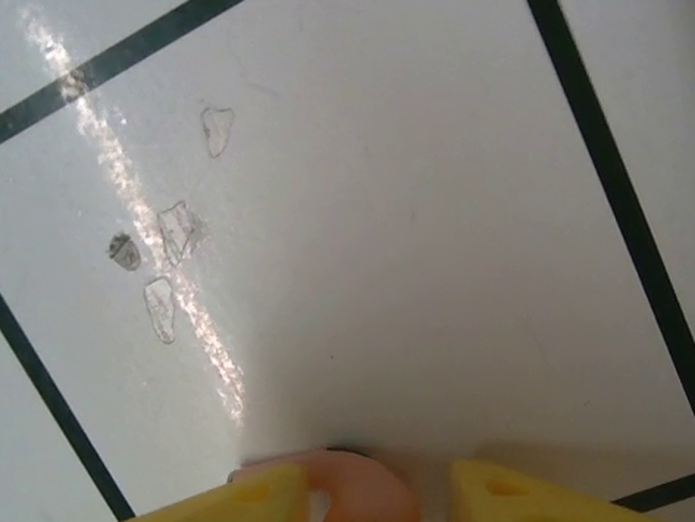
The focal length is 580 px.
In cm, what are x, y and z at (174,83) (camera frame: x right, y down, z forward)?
(-2.6, -2.7, 8.9)

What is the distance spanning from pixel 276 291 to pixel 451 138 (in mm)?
36

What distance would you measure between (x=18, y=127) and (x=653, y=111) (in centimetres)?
9.6

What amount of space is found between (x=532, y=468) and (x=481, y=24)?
0.07 meters

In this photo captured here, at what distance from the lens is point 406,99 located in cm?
8.5

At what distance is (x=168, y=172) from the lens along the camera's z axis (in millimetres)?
92

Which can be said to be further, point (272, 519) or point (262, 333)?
point (262, 333)

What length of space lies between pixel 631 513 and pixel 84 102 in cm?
9.6

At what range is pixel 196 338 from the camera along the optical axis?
0.10 meters

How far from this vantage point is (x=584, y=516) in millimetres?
68

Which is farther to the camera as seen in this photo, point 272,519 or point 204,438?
point 204,438

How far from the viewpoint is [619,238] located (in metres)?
0.09

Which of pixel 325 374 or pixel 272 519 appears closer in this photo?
pixel 272 519

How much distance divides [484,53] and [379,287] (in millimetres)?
37

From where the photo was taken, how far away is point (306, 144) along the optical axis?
8.8 centimetres

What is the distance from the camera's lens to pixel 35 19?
0.09m

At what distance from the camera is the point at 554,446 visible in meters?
0.09

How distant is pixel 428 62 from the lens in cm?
8.3

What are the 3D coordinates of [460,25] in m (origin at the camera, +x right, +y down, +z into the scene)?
(0.016, -0.033, 0.082)

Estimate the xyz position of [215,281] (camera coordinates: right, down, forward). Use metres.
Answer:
(-0.021, 0.003, 0.095)
